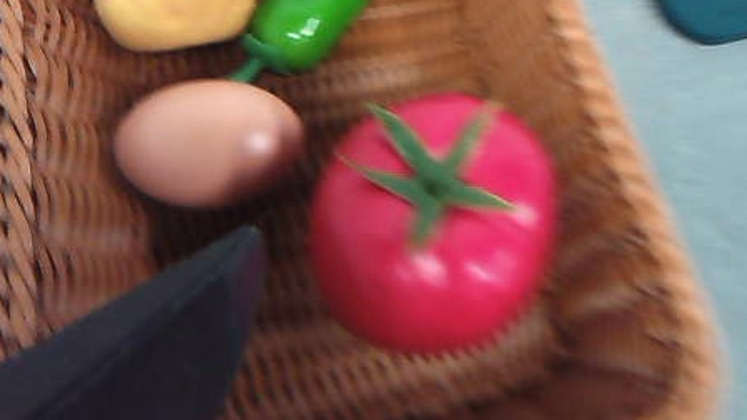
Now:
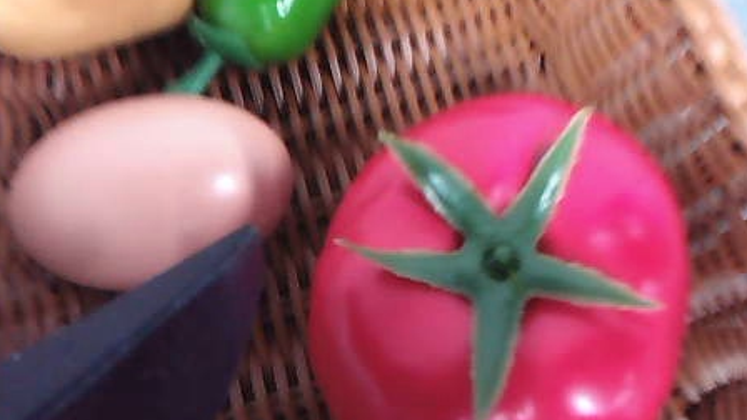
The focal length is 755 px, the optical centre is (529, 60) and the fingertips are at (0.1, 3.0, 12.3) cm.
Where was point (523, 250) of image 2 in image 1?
[448, 181]
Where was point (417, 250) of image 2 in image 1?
[384, 174]
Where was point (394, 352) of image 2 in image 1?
[364, 228]
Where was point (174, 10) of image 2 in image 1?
[234, 27]
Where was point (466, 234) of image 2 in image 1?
[414, 168]
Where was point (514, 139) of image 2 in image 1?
[450, 117]
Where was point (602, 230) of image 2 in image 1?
[498, 175]
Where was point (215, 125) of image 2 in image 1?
[258, 101]
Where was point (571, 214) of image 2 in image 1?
[480, 164]
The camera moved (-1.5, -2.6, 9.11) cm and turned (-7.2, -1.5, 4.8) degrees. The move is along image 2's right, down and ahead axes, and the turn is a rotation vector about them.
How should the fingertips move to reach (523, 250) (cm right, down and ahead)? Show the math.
In image 1: (448, 181)
Lens distortion: small
Without the rotation = (448, 181) rotated by (7.2, 1.5, -4.8) degrees = (475, 90)
Shift in y = 90 - 250 = -160 px
Pixels from centre = 90 - 60 = 30 px
Depth = (focal length · move down - pixels from centre · move ahead) / shift = (755 · (-2.6) - 30 · 9.11) / (-160) = (-1963 - 273.3) / (-160) = -2236.3 / (-160) = 14.0 cm
Right of the camera = (x - centre x) · depth / focal length = (523 - 529) · 14.0 / 755 = -0.1 cm
Down from the camera = (y - centre y) · depth / focal length = (250 - 60) · 14.0 / 755 = 3.5 cm
From the fingertips = (right, down, depth) - fingertips = (-0.1, 3.5, 14.0) - (0.1, 3.0, 12.3) = (-0.2, 0.5, 1.7) cm
If I closed now, would that point be between the fingertips? maybe
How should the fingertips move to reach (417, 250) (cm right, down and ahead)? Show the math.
In image 1: (384, 174)
Lens distortion: small
Without the rotation = (384, 174) rotated by (7.2, 1.5, -4.8) degrees = (412, 89)
Shift in y = 89 - 250 = -161 px
Pixels from centre = 89 - 60 = 29 px
Depth = (focal length · move down - pixels from centre · move ahead) / shift = (755 · (-2.6) - 29 · 9.11) / (-161) = (-1963 - 264.19) / (-161) = -2227.19 / (-161) = 13.8 cm
Right of the camera = (x - centre x) · depth / focal length = (417 - 529) · 13.8 / 755 = -2.0 cm
Down from the camera = (y - centre y) · depth / focal length = (250 - 60) · 13.8 / 755 = 3.5 cm
From the fingertips = (right, down, depth) - fingertips = (-2.0, 3.5, 13.8) - (0.1, 3.0, 12.3) = (-2.1, 0.5, 1.5) cm
If I closed now, would that point be between the fingertips? maybe
